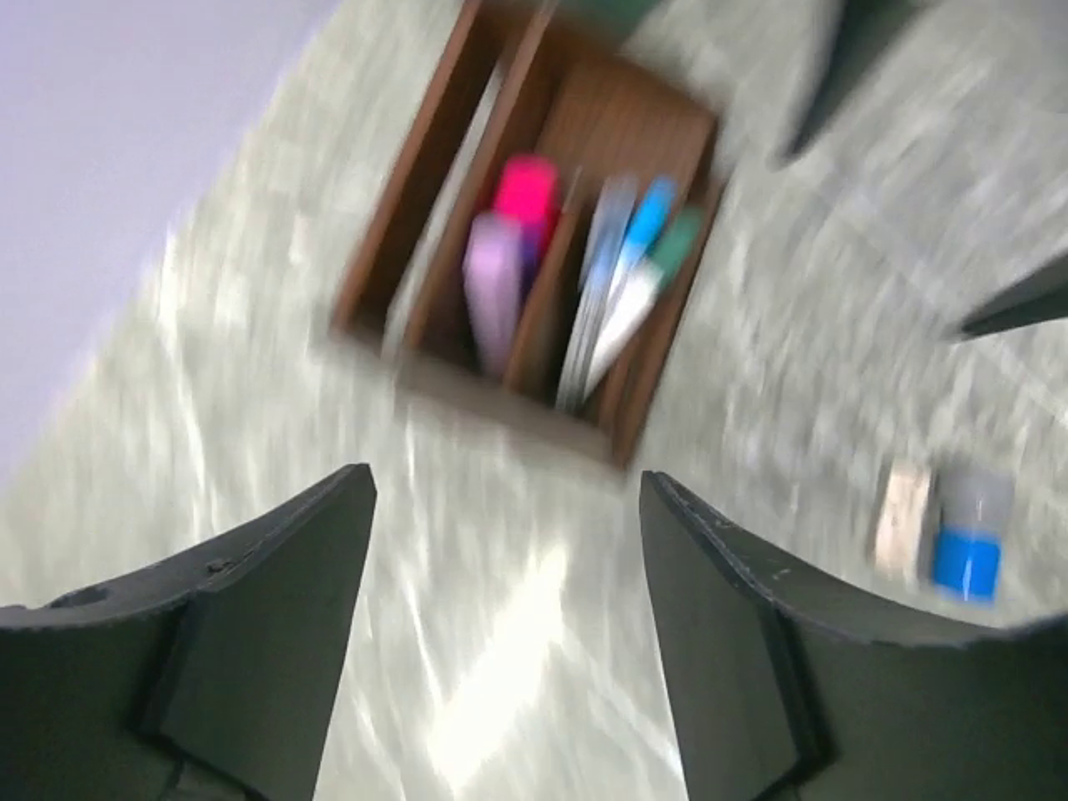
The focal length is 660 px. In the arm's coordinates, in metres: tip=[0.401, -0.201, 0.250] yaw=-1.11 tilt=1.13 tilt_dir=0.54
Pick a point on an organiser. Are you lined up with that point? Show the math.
Organiser: at (579, 107)
Spot straight below the gripper: (591, 535)
Gap right in the picture ≈ 0.004 m
Gap up in the picture ≈ 0.211 m
Picture right, in the arm's axes = (cos(yaw), sin(yaw)) = (cos(-1.11), sin(-1.11)) = (0.445, -0.896)
Picture up, in the arm's axes = (-sin(yaw), cos(yaw)) = (0.896, 0.445)
Move = gap right * picture right + gap up * picture up = 0.004 * (0.445, -0.896) + 0.211 * (0.896, 0.445) = (0.191, 0.090) m
Target = tip + move = (0.401, -0.201) + (0.191, 0.090) = (0.592, -0.111) m
Length of the move = sqrt(0.191^2 + 0.090^2) = 0.211 m
Lined up (within 0.02 m)? 0.211 >= 0.02, so no
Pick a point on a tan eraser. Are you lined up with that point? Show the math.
Tan eraser: at (903, 518)
Spot straight below the gripper: (591, 535)
Gap right in the picture ≈ 0.165 m
Gap up in the picture ≈ 0.009 m
Picture right, in the arm's axes = (cos(yaw), sin(yaw)) = (cos(-1.11), sin(-1.11)) = (0.445, -0.896)
Picture up, in the arm's axes = (-sin(yaw), cos(yaw)) = (0.896, 0.445)
Move = gap right * picture right + gap up * picture up = 0.165 * (0.445, -0.896) + 0.009 * (0.896, 0.445) = (0.081, -0.144) m
Target = tip + move = (0.401, -0.201) + (0.081, -0.144) = (0.482, -0.345) m
Length of the move = sqrt(0.081^2 + (-0.144)^2) = 0.165 m
Lined up (within 0.02 m)? 0.165 >= 0.02, so no
